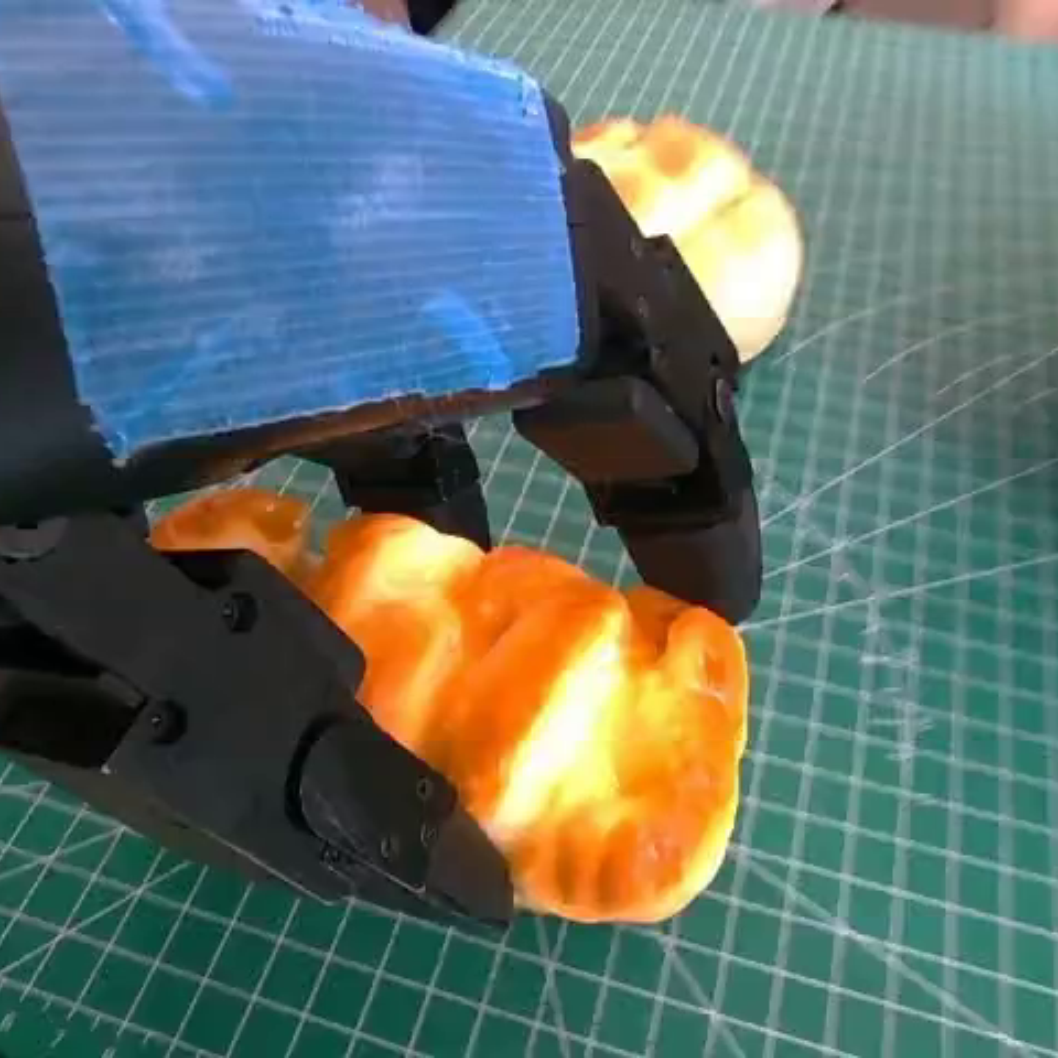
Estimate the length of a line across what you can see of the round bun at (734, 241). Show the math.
True span ≈ 6.4 cm
Opposite edges: (641, 121), (789, 311)
Span in the image = sqrt((789 - 641)^2 + (311 - 121)^2) = 241 px
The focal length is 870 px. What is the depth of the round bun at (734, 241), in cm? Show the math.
Depth = focal length * true span / span in the image = 870 * 6.4 / 241 = 23.1 cm
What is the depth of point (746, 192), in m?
0.223
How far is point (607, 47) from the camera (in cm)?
36.3
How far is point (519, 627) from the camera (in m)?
0.132
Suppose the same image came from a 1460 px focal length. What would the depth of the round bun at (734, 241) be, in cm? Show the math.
Depth = focal length * true span / span in the image = 1460 * 6.4 / 241 = 38.8 cm
